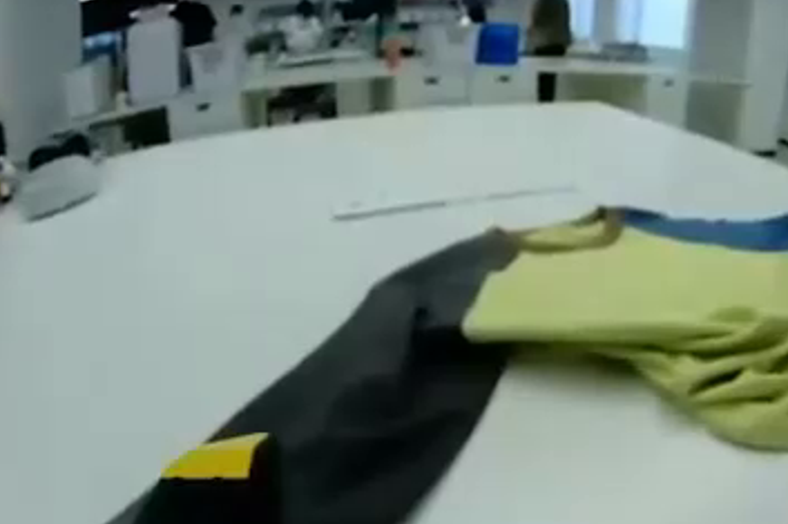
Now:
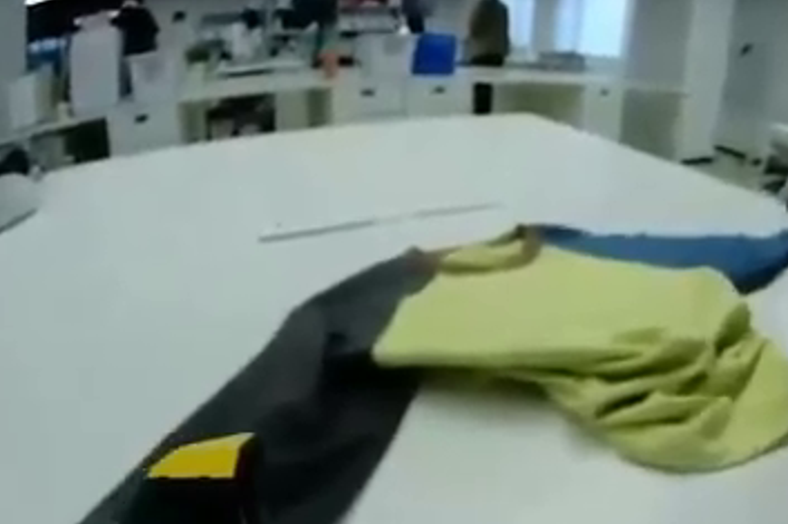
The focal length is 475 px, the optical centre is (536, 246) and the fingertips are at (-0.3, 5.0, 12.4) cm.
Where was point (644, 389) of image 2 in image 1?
[736, 366]
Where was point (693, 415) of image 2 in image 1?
[783, 395]
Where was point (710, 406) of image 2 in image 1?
out of view
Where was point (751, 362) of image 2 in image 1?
out of view
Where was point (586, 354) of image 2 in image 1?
[678, 332]
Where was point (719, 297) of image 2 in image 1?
out of view
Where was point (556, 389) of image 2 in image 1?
[648, 365]
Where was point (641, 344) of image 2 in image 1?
[734, 322]
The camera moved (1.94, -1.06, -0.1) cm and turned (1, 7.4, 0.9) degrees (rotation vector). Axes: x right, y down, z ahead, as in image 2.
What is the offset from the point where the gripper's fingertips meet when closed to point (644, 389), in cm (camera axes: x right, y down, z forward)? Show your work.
Same point in image 1: (736, 366)
Lens distortion: too large to triangulate
Depth ≈ 24.8 cm
Right of the camera ≈ 5.9 cm
Down from the camera ≈ 7.9 cm
From the fingertips = (right, down, depth) - fingertips = (5.9, 7.9, 24.8) - (-0.3, 5.0, 12.4) = (6.2, 2.9, 12.4) cm
Would the fingertips close on that exact spot? no
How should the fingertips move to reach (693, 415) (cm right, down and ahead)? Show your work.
Same point in image 1: (783, 395)
Lens distortion: too large to triangulate
Depth ≈ 24.0 cm
Right of the camera ≈ 8.6 cm
Down from the camera ≈ 9.4 cm
From the fingertips = (right, down, depth) - fingertips = (8.6, 9.4, 24.0) - (-0.3, 5.0, 12.4) = (8.9, 4.4, 11.6) cm
Would the fingertips close on that exact spot? no
